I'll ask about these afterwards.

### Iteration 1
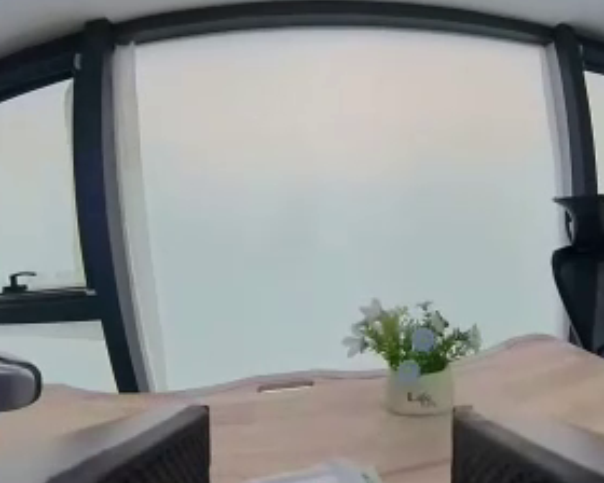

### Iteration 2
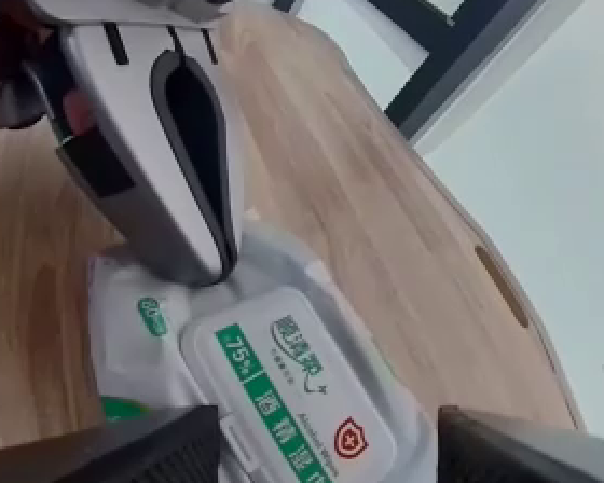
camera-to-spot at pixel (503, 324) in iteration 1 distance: 42.9 inches
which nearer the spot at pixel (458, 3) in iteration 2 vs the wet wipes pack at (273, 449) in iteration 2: the wet wipes pack at (273, 449) in iteration 2
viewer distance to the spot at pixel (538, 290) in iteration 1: 43.0 inches
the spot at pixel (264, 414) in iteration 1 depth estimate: 21.9 inches
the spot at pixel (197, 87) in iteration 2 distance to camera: 5.2 inches
